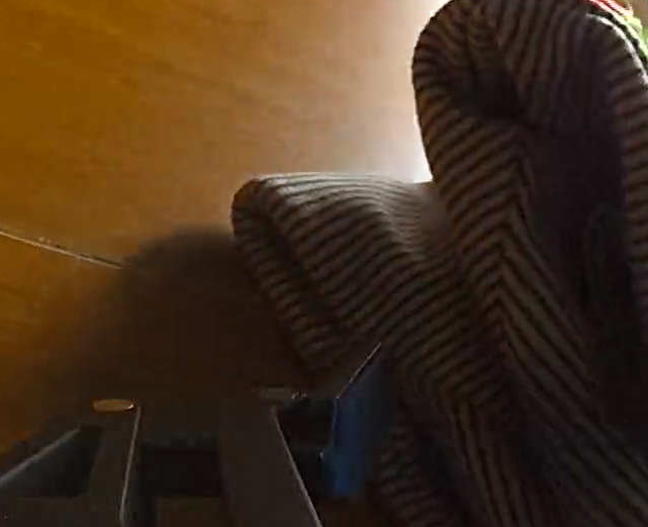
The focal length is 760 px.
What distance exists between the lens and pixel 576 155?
14.3cm

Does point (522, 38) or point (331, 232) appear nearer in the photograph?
point (522, 38)

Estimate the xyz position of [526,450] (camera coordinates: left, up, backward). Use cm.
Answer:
(-3.9, -3.8, -14.6)

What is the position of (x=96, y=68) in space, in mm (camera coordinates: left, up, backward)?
(77, 61, -237)

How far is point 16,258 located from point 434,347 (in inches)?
4.24

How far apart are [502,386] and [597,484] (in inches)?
1.10

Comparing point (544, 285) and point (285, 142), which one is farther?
point (285, 142)

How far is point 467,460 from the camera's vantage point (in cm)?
14.9

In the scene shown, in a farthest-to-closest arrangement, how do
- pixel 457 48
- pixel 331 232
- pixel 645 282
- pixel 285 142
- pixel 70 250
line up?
pixel 285 142 → pixel 70 250 → pixel 331 232 → pixel 457 48 → pixel 645 282

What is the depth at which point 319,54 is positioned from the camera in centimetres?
31.9

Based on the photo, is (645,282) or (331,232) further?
(331,232)

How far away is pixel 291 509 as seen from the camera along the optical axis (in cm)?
8.2

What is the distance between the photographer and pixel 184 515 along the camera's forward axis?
159 mm

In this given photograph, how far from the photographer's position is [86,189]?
0.687ft

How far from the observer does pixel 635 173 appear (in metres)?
0.128

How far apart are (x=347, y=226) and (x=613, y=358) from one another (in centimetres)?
6.7

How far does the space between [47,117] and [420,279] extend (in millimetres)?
126

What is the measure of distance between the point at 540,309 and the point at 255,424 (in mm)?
65

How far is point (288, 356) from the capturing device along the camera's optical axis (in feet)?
0.713

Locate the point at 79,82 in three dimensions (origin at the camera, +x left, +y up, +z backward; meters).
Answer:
(0.080, 0.054, -0.228)

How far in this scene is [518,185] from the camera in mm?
144

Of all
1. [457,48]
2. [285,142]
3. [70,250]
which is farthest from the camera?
[285,142]
